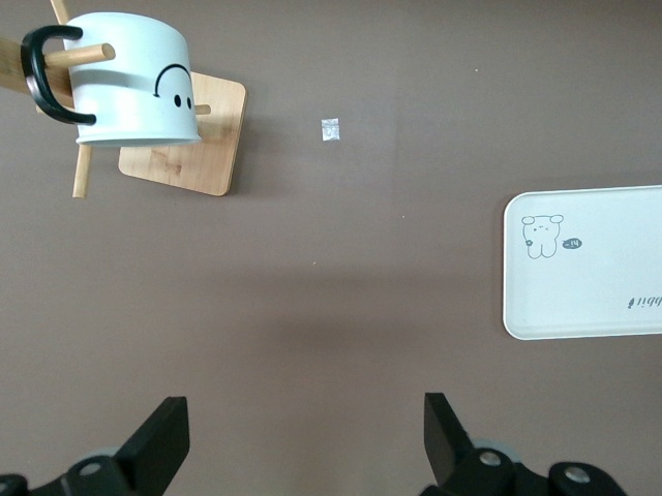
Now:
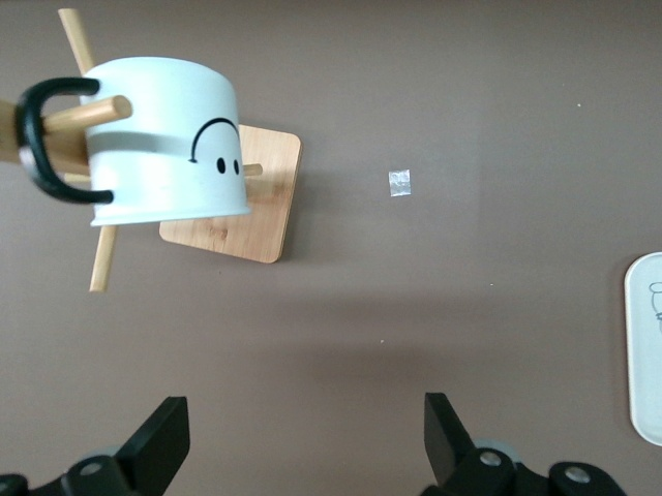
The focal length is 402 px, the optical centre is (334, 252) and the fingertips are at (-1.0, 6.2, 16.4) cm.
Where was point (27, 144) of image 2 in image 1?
[33, 74]
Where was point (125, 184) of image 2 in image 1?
[104, 110]
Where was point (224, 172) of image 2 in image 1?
[180, 106]
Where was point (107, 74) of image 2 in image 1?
[86, 24]
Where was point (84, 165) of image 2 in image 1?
[68, 96]
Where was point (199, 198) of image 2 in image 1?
[160, 124]
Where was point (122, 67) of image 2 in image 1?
[99, 20]
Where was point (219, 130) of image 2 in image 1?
[176, 73]
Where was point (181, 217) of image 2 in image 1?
[146, 138]
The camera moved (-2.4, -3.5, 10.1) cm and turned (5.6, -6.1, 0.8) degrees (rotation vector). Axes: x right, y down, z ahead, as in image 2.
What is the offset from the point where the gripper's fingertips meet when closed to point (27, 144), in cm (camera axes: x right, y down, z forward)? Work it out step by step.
In image 1: (33, 74)
Lens distortion: small
Corrected for the turn = (33, 74) rotated by (-5.6, 6.1, -0.8) degrees = (102, 133)
Disparity in x = 102 - 27 = 75 px
Pixels from centre = 102 - 334 = -232 px
Depth = (focal length · move right - pixels from centre · move ahead) / disparity = (402 · (-2.4) - (-232) · 10.1) / 75 = (-964.8 - (-2343.2)) / 75 = 1378.4 / 75 = 18.4 cm
Right of the camera ≈ -14.2 cm
Down from the camera ≈ -5.0 cm
From the fingertips = (right, down, depth) - fingertips = (-14.2, -5.0, 18.4) - (-1.0, 6.2, 16.4) = (-13.2, -11.2, 2.0) cm
Would closing now pinch that exact spot? no
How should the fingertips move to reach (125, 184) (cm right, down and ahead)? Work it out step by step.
In image 1: (104, 110)
Lens distortion: small
Corrected for the turn = (104, 110) rotated by (-5.6, 6.1, -0.8) degrees = (162, 162)
Disparity in x = 162 - 125 = 37 px
Pixels from centre = 162 - 334 = -172 px
Depth = (focal length · move right - pixels from centre · move ahead) / disparity = (402 · (-2.4) - (-172) · 10.1) / 37 = (-964.8 - (-1737.2)) / 37 = 772.4 / 37 = 20.9 cm
Right of the camera = (x - centre x) · depth / focal length = (125 - 334) · 20.9 / 402 = -10.9 cm
Down from the camera = (y - centre y) · depth / focal length = (184 - 252) · 20.9 / 402 = -3.5 cm
From the fingertips = (right, down, depth) - fingertips = (-10.9, -3.5, 20.9) - (-1.0, 6.2, 16.4) = (-9.9, -9.7, 4.5) cm
Would closing now pinch that exact spot? no
